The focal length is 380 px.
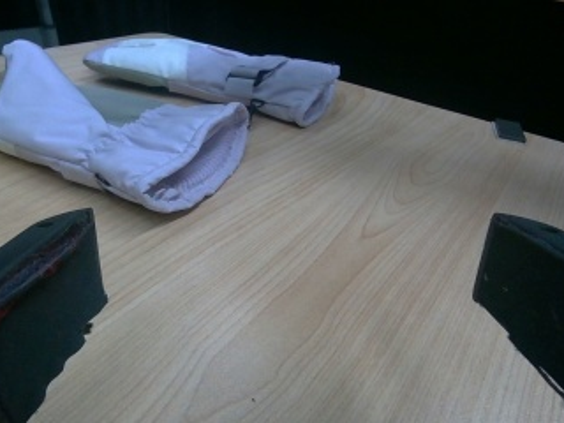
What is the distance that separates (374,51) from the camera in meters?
0.48

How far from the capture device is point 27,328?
0.06m

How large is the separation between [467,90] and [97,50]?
0.39 meters

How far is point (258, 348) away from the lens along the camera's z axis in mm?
148

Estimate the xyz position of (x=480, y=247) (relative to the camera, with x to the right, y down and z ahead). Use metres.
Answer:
(0.107, 0.020, 0.216)

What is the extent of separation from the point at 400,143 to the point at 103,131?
226 millimetres

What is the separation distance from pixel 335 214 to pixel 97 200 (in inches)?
5.48

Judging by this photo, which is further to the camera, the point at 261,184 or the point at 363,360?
the point at 261,184

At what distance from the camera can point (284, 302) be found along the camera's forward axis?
169 mm

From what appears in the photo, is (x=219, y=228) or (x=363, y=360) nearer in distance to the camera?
(x=363, y=360)

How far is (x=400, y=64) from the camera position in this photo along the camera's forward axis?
0.47m

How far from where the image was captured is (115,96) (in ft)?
1.07

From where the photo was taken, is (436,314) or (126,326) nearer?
(126,326)

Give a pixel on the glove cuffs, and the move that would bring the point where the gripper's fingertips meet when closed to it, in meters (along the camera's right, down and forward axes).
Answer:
[185,159], offset (-0.052, -0.036, 0.089)

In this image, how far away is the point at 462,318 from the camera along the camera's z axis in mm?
173

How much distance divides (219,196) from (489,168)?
201 mm

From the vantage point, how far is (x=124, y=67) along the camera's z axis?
1.137 ft

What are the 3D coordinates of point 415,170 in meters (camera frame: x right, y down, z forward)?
(0.095, -0.030, 0.283)
